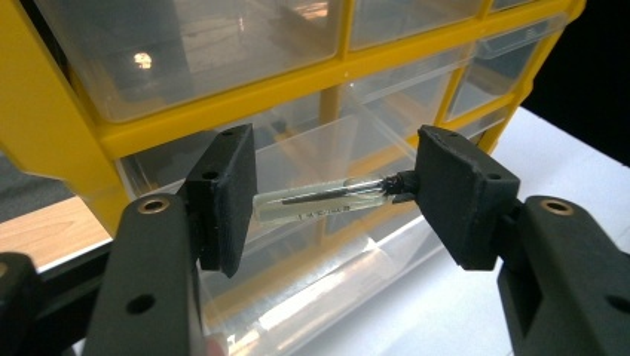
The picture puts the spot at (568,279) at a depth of 5.6 centimeters.
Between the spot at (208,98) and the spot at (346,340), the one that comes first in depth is the spot at (208,98).
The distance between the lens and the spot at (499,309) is 30.6 centimeters.
